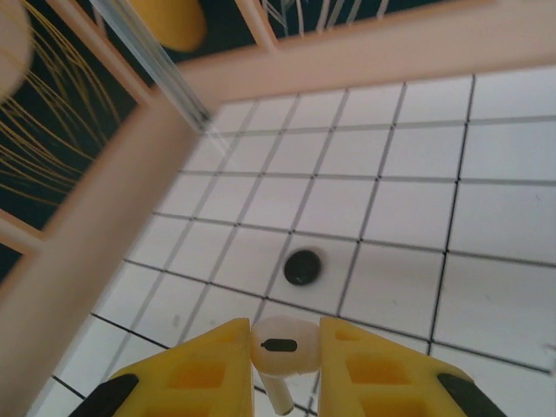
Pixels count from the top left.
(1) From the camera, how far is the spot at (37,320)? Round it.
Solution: That's 56cm.
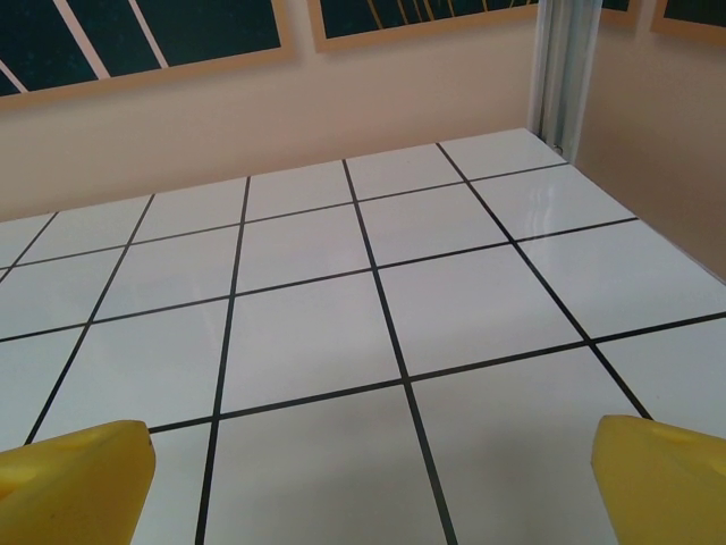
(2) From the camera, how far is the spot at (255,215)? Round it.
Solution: That's 40cm.
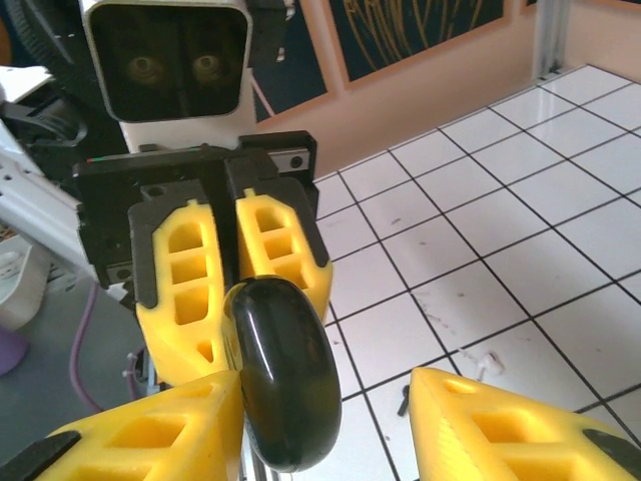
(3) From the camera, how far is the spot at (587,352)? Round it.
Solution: That's 39cm.
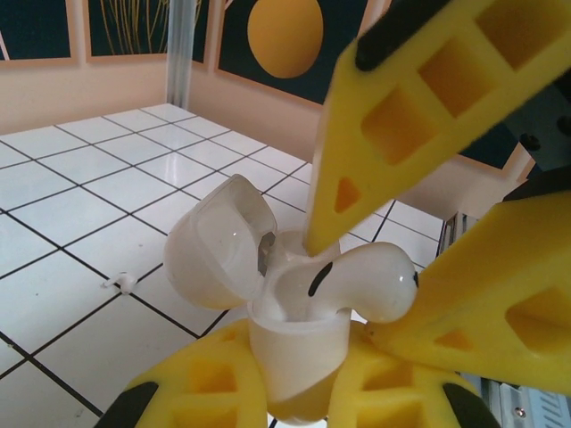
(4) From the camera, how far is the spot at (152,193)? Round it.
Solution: That's 53cm.
